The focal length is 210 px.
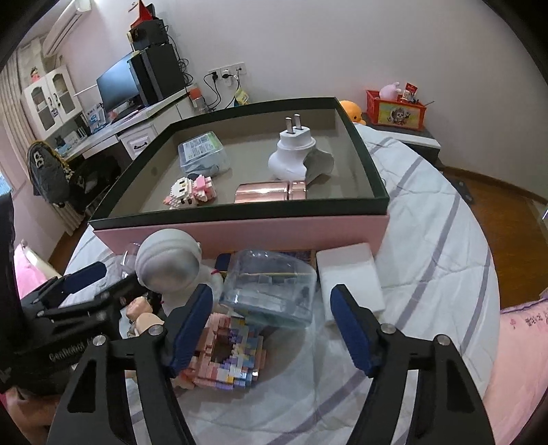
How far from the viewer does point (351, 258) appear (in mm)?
134

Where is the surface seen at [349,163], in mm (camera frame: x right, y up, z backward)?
(86, 78, -209)

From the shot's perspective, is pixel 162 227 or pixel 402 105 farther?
pixel 402 105

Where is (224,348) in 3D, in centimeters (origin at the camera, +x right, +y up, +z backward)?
(-2.7, -6.8, -11.2)

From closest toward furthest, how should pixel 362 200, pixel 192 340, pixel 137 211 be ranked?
pixel 192 340 < pixel 362 200 < pixel 137 211

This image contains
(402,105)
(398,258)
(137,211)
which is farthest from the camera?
(402,105)

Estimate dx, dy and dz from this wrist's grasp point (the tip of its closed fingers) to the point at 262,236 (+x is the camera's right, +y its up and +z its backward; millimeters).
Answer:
(-7, 36, -17)

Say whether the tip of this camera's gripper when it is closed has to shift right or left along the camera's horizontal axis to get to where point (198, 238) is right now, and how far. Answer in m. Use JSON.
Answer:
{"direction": "left", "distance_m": 0.057}

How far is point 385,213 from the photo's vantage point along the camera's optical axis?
119 millimetres

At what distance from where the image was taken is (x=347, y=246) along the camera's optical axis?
0.458ft

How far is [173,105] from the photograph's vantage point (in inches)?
38.25

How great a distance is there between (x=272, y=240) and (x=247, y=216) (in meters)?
0.027

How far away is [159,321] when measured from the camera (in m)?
0.092

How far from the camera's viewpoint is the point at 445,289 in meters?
0.118

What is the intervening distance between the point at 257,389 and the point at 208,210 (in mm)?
121

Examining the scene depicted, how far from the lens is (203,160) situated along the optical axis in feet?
0.764

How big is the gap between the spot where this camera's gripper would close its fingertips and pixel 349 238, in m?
0.064

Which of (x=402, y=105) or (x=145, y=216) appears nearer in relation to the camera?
(x=145, y=216)

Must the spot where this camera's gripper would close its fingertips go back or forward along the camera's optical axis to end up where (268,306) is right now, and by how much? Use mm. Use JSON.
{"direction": "back", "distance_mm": 40}

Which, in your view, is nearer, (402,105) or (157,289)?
(157,289)

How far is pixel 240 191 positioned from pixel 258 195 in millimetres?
15

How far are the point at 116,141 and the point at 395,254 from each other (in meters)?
1.418

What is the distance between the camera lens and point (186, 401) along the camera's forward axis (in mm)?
103

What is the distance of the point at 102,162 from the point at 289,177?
1.894m

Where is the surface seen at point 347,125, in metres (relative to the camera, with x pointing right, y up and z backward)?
(0.086, 0.121, -0.201)

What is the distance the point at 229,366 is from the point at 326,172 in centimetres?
20.2

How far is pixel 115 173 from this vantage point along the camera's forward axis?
139.0 centimetres
